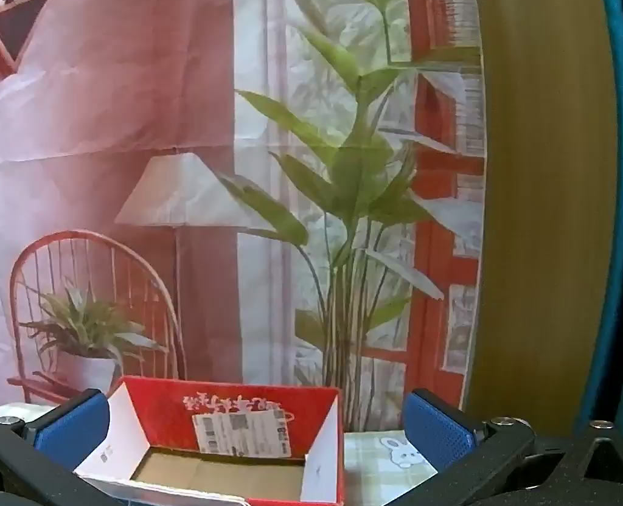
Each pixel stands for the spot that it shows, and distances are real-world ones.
The spot at pixel (269,404) and the spot at pixel (411,150) sit about 17in from each other.
The estimated depth of the spot at pixel (389,34) from the camera is 25in.
The spot at pixel (78,59) and the spot at pixel (289,267) sit about 21in from each other.
